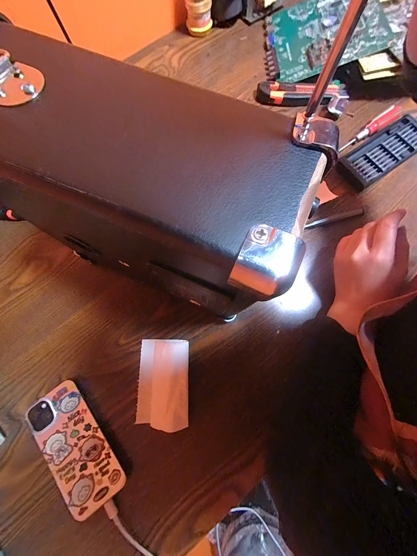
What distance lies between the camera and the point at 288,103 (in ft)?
1.210

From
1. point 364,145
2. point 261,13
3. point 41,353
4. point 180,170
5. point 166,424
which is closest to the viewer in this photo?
point 180,170

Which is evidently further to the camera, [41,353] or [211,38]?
[211,38]

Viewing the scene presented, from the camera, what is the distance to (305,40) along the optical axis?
388 millimetres

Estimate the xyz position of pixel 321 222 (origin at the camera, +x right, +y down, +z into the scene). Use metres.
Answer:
(0.174, -0.086, 0.312)

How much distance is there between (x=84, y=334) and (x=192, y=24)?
619 mm

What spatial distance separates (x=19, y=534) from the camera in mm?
215

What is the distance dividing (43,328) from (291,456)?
34.5 centimetres

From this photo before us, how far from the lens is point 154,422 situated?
0.818ft

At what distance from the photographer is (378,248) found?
0.719 ft

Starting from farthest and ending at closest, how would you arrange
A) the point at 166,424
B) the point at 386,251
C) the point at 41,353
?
1. the point at 41,353
2. the point at 166,424
3. the point at 386,251

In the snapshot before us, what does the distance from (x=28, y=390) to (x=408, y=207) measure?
61.7 centimetres

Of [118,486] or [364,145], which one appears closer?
[118,486]

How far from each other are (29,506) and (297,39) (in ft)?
2.698

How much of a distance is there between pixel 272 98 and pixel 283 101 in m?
0.021

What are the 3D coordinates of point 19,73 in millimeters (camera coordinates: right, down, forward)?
(-103, -112, 110)

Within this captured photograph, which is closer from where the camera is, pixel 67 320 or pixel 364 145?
pixel 67 320

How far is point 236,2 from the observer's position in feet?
1.298

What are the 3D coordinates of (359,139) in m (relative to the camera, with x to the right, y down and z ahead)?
(0.256, -0.236, 0.344)

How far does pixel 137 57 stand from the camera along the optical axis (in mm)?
409

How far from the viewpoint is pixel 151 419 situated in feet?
0.827

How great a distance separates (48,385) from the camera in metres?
0.261

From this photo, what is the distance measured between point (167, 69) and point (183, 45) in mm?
81
